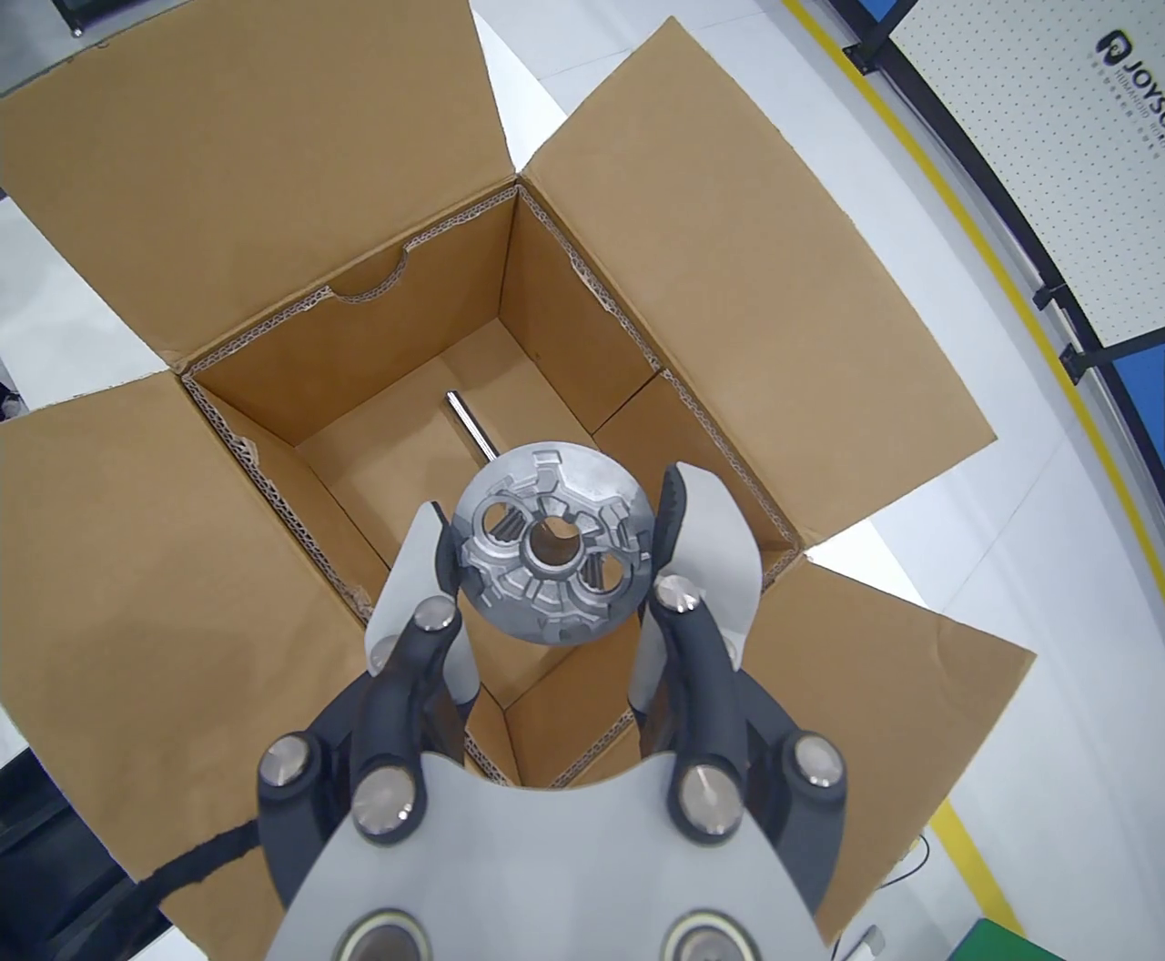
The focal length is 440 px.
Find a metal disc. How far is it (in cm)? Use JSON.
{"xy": [510, 544], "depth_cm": 11.8}
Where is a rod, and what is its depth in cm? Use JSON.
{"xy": [468, 425], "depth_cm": 38.9}
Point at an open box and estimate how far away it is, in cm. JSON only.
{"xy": [730, 272], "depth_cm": 25.1}
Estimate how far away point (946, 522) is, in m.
1.288
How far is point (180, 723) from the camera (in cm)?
17.2
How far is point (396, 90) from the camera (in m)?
0.208
